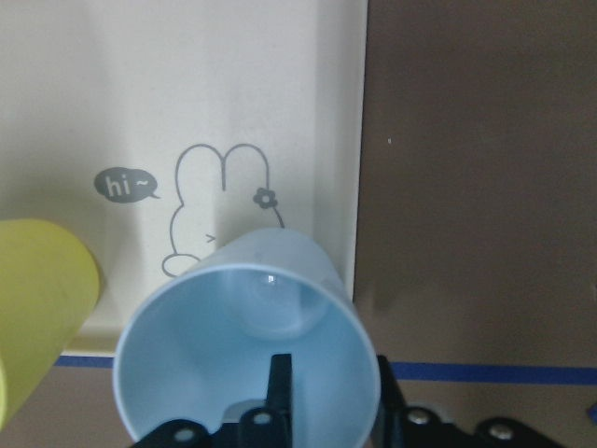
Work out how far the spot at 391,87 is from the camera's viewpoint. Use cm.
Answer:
about 18.4 cm
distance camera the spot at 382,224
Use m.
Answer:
about 0.199 m
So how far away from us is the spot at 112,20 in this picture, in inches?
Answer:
about 7.0 in
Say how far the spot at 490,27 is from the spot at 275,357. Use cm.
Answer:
about 15.6 cm
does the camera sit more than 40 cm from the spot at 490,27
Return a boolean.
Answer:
false
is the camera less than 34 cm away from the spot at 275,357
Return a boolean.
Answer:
true
